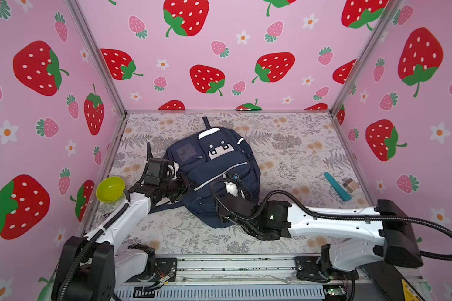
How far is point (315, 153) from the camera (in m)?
1.07
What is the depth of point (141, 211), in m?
0.57
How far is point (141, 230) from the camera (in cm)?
84.2
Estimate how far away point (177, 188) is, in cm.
75.2
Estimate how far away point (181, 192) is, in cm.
75.6
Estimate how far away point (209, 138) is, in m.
1.05
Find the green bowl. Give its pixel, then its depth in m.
(108, 189), 0.921 m
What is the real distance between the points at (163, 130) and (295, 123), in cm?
70.6
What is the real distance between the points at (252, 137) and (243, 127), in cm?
8.1
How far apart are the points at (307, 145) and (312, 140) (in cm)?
4.5
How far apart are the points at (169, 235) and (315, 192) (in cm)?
62.1
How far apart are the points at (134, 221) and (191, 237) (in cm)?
35.0
